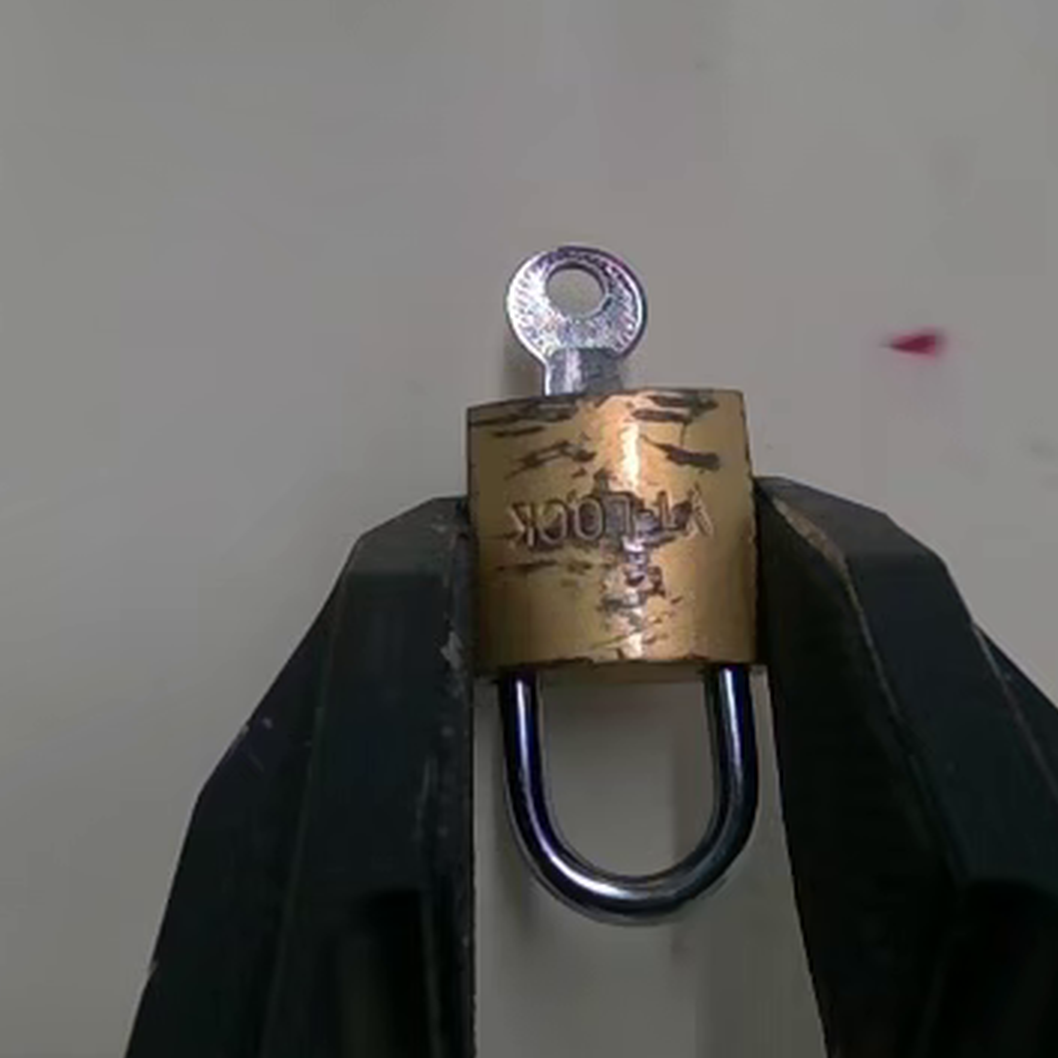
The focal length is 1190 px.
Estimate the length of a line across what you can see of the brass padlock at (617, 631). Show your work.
Actual size ≈ 5.7 cm
Edges: (601, 254), (631, 922)
Size in pixels = sqrt((631 - 601)^2 + (922 - 254)^2) = 669 px
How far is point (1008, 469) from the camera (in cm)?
11.7
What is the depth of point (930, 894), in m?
0.06
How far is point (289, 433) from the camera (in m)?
0.11
